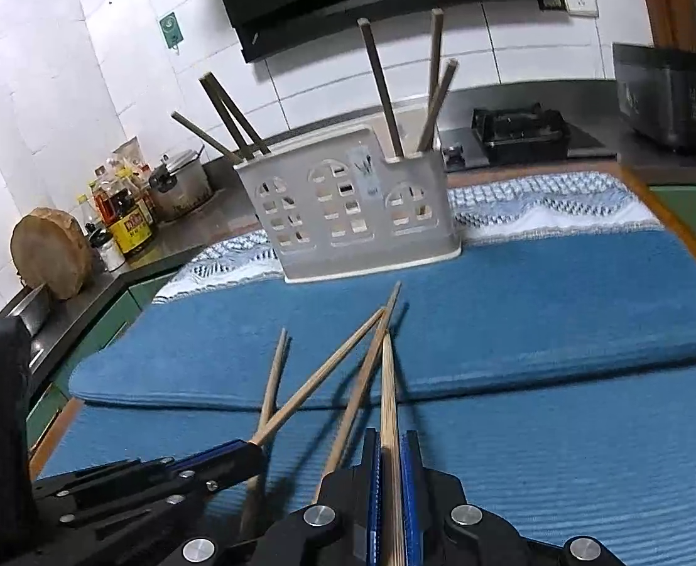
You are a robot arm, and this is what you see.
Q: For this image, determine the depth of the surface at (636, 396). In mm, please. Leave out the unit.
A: 177
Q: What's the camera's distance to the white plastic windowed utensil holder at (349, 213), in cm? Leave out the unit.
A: 35.8
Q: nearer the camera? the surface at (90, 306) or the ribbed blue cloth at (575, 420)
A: ribbed blue cloth at (575, 420)
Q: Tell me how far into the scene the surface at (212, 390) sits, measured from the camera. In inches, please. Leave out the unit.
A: 12.1
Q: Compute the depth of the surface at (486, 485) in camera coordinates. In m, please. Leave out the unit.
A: 0.171
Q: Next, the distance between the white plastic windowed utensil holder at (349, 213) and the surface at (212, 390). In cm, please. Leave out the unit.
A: 20.0
